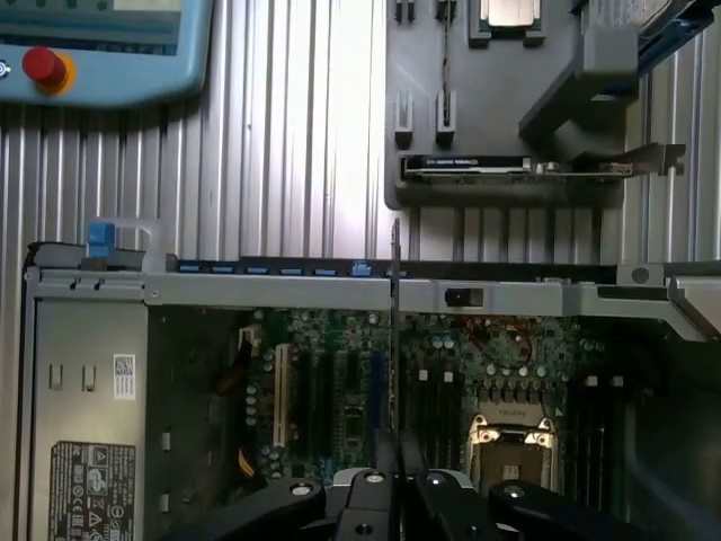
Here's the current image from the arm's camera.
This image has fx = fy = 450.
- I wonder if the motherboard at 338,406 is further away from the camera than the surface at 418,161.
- Yes.
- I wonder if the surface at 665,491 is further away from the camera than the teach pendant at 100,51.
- No.
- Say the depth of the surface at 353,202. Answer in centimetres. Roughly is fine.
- 40 centimetres.
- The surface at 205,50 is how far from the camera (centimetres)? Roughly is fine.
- 39 centimetres.
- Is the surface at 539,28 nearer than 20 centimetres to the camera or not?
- No.
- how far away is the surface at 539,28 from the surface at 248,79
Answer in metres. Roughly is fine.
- 0.26 metres.
